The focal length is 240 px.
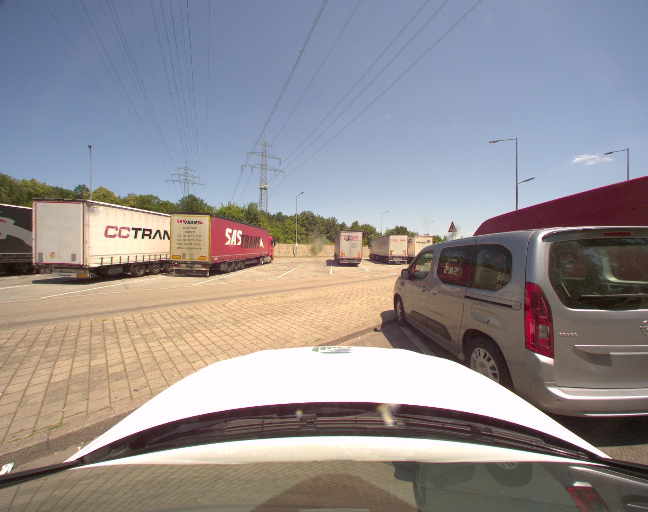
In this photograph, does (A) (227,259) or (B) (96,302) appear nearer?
(B) (96,302)

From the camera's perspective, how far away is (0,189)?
239 ft

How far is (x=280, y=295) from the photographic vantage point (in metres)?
7.94

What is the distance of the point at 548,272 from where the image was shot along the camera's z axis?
2269 millimetres

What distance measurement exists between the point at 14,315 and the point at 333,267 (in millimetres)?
21493

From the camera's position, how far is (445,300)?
10.6 ft

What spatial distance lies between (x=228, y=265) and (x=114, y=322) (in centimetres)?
1329

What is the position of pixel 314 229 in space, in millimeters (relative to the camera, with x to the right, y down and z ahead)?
(-3319, -5755, 56491)

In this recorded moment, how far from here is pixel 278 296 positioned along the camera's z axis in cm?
784

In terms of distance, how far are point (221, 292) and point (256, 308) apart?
4.46m

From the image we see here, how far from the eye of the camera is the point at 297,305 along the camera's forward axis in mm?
6575

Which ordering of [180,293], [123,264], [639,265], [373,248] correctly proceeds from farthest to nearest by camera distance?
[373,248], [123,264], [180,293], [639,265]

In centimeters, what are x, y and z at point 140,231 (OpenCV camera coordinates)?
(-1128, -138, 1453)

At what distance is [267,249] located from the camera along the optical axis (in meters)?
27.9

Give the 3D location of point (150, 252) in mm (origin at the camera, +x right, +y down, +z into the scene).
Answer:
(-11301, -110, 15365)

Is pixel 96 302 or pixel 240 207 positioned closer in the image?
pixel 96 302

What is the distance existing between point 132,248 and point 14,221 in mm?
6454

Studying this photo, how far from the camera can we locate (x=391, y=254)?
112 ft

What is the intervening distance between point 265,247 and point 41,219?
55.7 ft

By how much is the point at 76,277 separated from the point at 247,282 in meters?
7.77

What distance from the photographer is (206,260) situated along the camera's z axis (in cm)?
1511

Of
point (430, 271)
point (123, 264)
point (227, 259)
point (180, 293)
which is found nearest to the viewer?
point (430, 271)

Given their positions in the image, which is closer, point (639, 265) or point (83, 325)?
point (639, 265)
